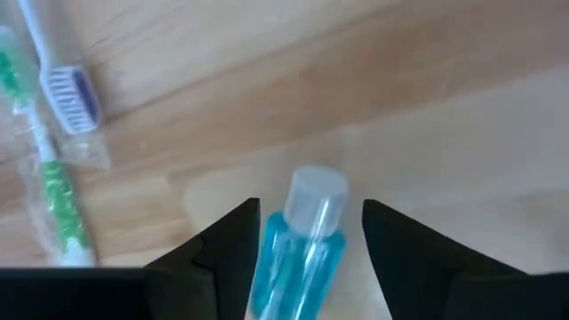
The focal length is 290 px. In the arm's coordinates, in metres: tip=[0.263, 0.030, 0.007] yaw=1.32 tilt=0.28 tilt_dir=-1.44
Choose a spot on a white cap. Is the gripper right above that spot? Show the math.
White cap: pixel (318, 192)
Spot straight below the gripper: (315, 199)
Offset right in the picture ≈ 0.000 m
Offset up in the picture ≈ 0.002 m
Picture right, in the arm's axes = (cos(yaw), sin(yaw)) = (cos(1.32), sin(1.32)) = (0.248, 0.969)
Picture up, in the arm's axes = (-sin(yaw), cos(yaw)) = (-0.969, 0.248)
Move = offset right × picture right + offset up × picture up = 0.000 × (0.248, 0.969) + 0.002 × (-0.969, 0.248) = (-0.002, 0.000) m
New position = tip + move = (0.263, 0.030) + (-0.002, 0.000) = (0.261, 0.030) m
Distance to move = √((-0.002)² + 0.000²) = 0.002 m
Lined up (within 0.02 m)? 0.002 < 0.02, so yes
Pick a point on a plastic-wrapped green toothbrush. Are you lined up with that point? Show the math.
Plastic-wrapped green toothbrush: pixel (19, 76)
Spot straight below the gripper: (315, 199)
Offset right in the picture ≈ -0.142 m
Offset up in the picture ≈ 0.041 m
Picture right, in the arm's axes = (cos(yaw), sin(yaw)) = (cos(1.32), sin(1.32)) = (0.248, 0.969)
Picture up, in the arm's axes = (-sin(yaw), cos(yaw)) = (-0.969, 0.248)
Move = offset right × picture right + offset up × picture up = -0.142 × (0.248, 0.969) + 0.041 × (-0.969, 0.248) = (-0.075, -0.127) m
New position = tip + move = (0.263, 0.030) + (-0.075, -0.127) = (0.188, -0.097) m
Distance to move = √((-0.075)² + (-0.127)²) = 0.147 m
Lined up (within 0.02 m)? 0.147 ≥ 0.02, so no
